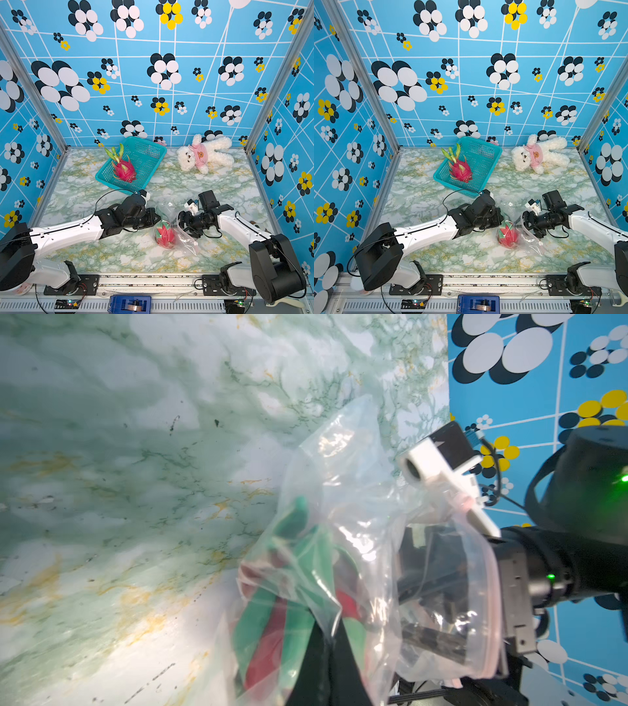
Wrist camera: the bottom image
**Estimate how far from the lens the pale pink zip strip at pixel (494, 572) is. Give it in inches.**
4.6 inches

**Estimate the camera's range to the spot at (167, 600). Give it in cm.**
15.0 centimetres

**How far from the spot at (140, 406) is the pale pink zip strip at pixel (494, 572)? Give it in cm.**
22.8 centimetres

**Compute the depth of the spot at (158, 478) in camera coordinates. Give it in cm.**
14.5 centimetres

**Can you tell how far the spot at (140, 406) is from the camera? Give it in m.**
0.138 metres

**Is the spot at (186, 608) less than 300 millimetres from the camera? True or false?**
true

